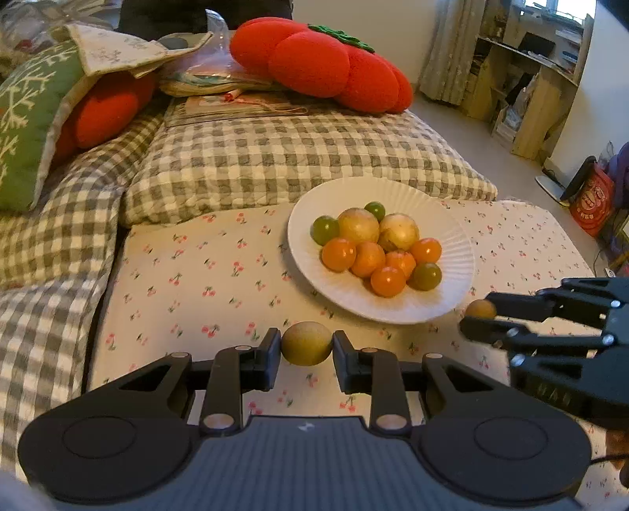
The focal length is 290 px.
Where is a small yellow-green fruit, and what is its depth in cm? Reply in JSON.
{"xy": [307, 343], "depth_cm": 14.3}
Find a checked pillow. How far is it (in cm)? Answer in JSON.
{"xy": [299, 157], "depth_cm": 37.3}
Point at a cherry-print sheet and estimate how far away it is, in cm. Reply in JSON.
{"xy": [205, 283], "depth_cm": 30.7}
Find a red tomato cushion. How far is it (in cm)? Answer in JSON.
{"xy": [322, 63], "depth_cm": 36.8}
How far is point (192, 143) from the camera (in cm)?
36.5
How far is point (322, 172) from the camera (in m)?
0.380
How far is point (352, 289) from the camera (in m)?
0.282
